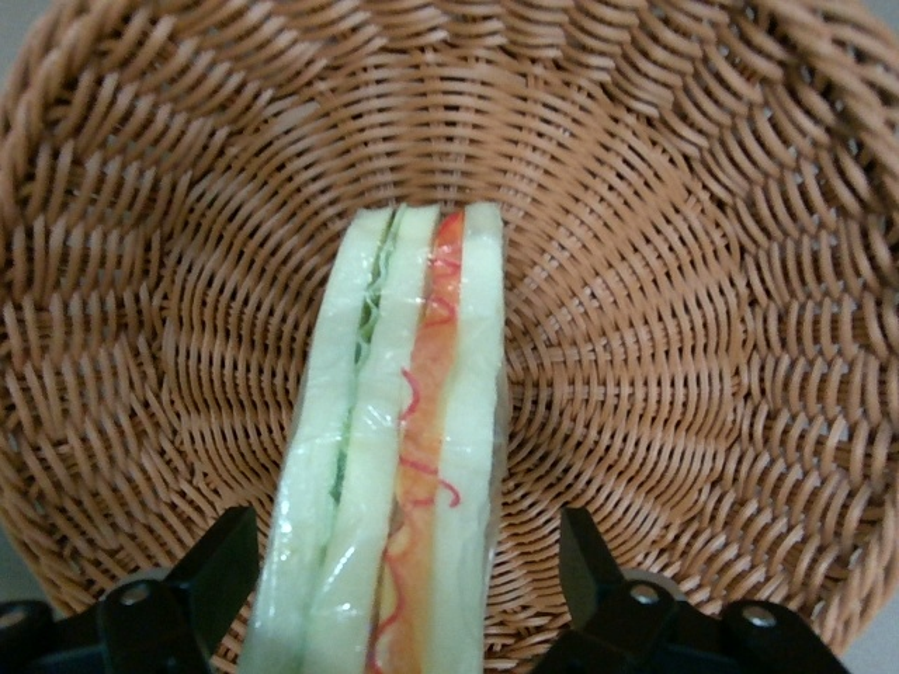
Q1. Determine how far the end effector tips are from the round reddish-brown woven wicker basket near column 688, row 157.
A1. About 5.7 in.

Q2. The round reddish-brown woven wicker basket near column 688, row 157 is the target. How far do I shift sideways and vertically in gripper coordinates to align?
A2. Right by 3.5 in, up by 4.3 in.

